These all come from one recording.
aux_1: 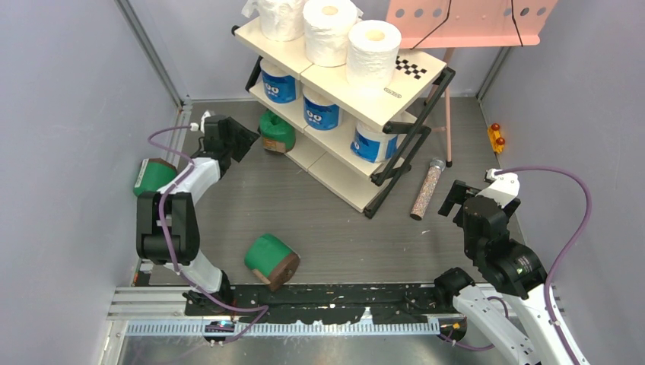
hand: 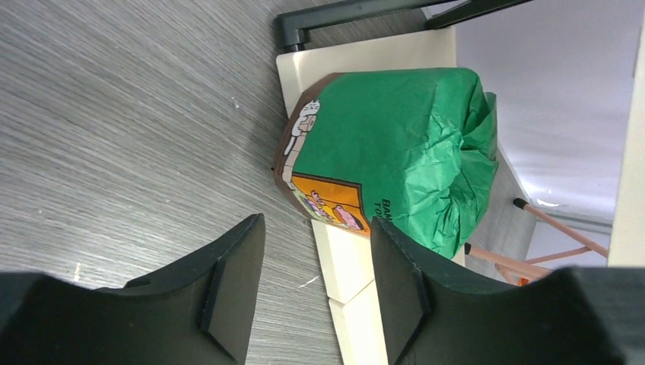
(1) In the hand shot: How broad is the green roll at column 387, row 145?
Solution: 9.6 cm
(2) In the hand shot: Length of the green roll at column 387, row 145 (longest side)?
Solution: 13.8 cm
